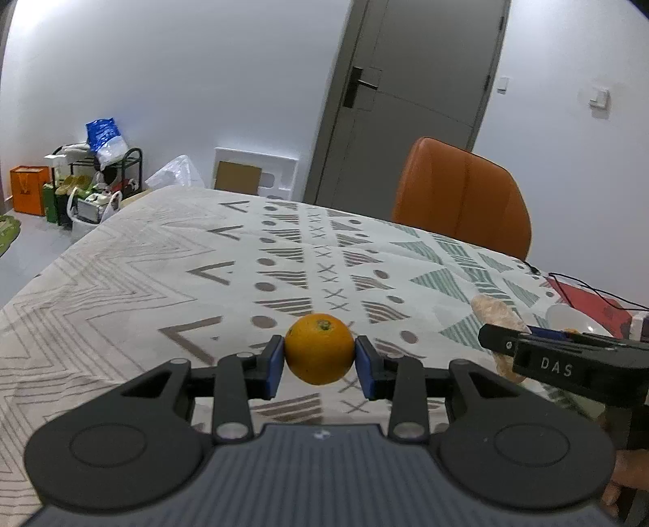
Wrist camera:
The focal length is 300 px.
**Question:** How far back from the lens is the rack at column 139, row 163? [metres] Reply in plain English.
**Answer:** From the viewpoint of this photo, the rack at column 139, row 163 is 1.458 m away.

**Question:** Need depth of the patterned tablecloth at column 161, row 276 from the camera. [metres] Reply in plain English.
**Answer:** In this image, the depth of the patterned tablecloth at column 161, row 276 is roughly 0.243 m.

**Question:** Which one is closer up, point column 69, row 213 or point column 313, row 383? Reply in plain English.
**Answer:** Of point column 69, row 213 and point column 313, row 383, the one in front from the camera's view is point column 313, row 383.

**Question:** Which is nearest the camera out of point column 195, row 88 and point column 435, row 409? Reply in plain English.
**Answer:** Between point column 435, row 409 and point column 195, row 88, the nearer to the camera turns out to be point column 435, row 409.

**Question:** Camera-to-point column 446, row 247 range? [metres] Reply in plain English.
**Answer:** The photo places point column 446, row 247 at a depth of 0.460 m.

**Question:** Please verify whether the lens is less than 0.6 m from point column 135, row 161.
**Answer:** Nope.

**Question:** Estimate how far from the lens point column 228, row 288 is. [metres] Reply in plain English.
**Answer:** In camera coordinates, point column 228, row 288 has a depth of 0.249 m.

